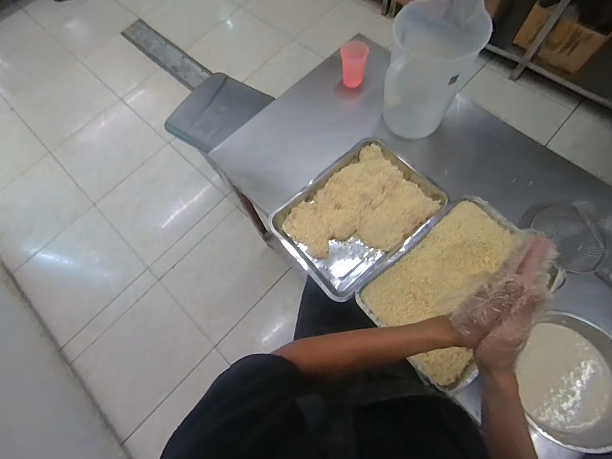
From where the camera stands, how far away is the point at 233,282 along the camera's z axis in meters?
1.574

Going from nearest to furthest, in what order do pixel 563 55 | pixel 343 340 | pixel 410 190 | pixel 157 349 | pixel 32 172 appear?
pixel 343 340, pixel 410 190, pixel 157 349, pixel 563 55, pixel 32 172

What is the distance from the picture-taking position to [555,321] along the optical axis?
0.609 meters

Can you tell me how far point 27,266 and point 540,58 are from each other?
320.7 centimetres

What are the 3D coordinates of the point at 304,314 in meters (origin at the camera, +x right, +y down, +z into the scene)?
(-0.003, 0.218, 0.763)

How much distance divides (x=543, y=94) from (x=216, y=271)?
2173 millimetres

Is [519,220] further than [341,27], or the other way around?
[341,27]

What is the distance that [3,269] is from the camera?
1.645 m

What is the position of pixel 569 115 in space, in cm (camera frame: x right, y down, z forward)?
(155.0, -66.9, 174.4)

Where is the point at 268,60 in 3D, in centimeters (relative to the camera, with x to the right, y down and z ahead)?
(-26.6, -119.4, 209.8)

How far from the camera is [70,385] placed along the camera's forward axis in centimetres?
130.3

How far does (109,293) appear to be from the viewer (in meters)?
1.657

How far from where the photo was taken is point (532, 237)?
0.376 m

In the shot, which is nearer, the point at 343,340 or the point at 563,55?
the point at 343,340

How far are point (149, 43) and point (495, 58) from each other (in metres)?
2.416

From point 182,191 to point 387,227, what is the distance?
4.715 ft

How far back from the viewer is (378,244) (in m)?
0.733

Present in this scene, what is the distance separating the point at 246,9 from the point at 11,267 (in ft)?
7.687

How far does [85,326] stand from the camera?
1590 mm

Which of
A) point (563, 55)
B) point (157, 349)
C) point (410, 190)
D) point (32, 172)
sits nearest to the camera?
point (410, 190)

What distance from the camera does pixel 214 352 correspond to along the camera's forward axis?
146.8 centimetres

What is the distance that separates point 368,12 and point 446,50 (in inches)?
75.86

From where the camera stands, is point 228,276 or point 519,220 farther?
point 228,276
